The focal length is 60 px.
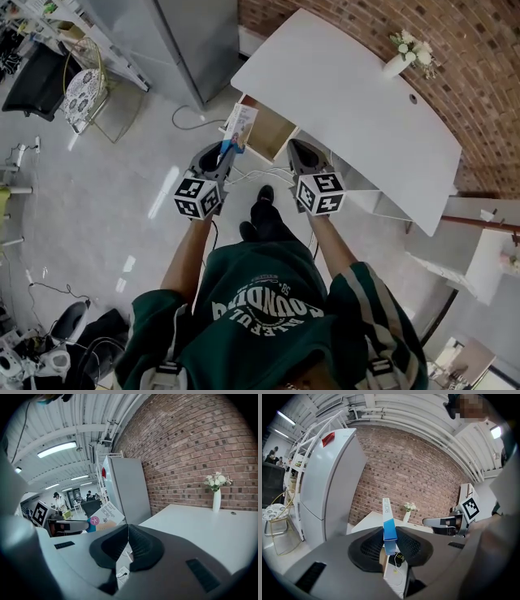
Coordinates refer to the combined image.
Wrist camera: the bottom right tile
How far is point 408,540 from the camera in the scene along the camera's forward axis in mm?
74

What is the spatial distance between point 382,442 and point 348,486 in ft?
3.417

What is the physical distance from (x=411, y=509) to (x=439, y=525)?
702 mm

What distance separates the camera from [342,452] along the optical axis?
1.187ft

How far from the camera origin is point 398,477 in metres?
0.963

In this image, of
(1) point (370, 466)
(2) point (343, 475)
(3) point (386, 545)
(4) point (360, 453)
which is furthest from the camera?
(1) point (370, 466)

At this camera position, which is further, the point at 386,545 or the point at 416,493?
the point at 416,493

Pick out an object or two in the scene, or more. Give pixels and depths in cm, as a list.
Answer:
- box [388, 527]: 11.3 cm

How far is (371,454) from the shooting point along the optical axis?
0.928 meters

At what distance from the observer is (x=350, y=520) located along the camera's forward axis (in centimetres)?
95.2

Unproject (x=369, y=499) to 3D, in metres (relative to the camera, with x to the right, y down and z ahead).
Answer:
(-0.331, 0.032, 0.953)

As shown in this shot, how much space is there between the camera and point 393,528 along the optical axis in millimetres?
112

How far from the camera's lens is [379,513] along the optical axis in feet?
3.049

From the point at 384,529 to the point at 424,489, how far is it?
1.100m

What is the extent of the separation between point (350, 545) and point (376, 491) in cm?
93.2

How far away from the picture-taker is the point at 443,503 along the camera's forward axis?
3.373 feet

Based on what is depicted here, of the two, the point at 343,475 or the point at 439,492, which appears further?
the point at 439,492

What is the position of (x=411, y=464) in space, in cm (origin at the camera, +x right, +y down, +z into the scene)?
(36.6, -58.2, 96.7)
